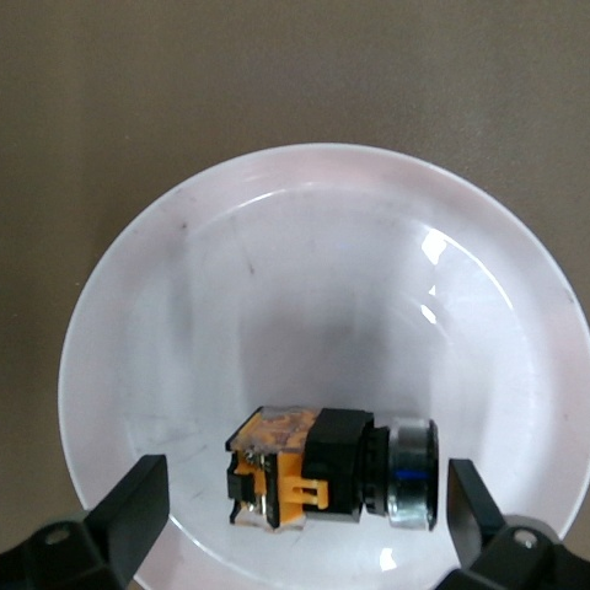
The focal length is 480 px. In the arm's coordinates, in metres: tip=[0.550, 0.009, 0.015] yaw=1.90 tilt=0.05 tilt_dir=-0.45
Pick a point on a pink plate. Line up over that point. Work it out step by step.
Pink plate: pixel (316, 283)
Where the gripper would land: (312, 470)
Gap right in the image ≈ 0.001 m
Gap up in the image ≈ 0.063 m
Image right, in the arm's axes = (cos(yaw), sin(yaw)) = (cos(1.90), sin(1.90)) = (-0.323, 0.946)
Image up, in the arm's axes = (-sin(yaw), cos(yaw)) = (-0.946, -0.323)
Move = gap right × image right + gap up × image up = 0.001 × (-0.323, 0.946) + 0.063 × (-0.946, -0.323) = (-0.060, -0.019) m
Target = tip + move = (0.550, 0.009) + (-0.060, -0.019) = (0.490, -0.010) m
Length of the move = √((-0.060)² + (-0.019)²) = 0.063 m
Lined up before moving (within 0.02 m)? 0.063 ≥ 0.02, so no
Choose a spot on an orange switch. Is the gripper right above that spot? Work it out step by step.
Orange switch: pixel (330, 479)
Where the gripper would land: (312, 470)
Gap right in the image ≈ 0.007 m
Gap up in the image ≈ 0.005 m
Image right, in the arm's axes = (cos(yaw), sin(yaw)) = (cos(1.90), sin(1.90)) = (-0.323, 0.946)
Image up, in the arm's axes = (-sin(yaw), cos(yaw)) = (-0.946, -0.323)
Move = gap right × image right + gap up × image up = 0.007 × (-0.323, 0.946) + 0.005 × (-0.946, -0.323) = (-0.007, 0.005) m
Target = tip + move = (0.550, 0.009) + (-0.007, 0.005) = (0.543, 0.014) m
Length of the move = √((-0.007)² + 0.005²) = 0.009 m
Lined up (within 0.02 m)? 0.009 < 0.02, so yes
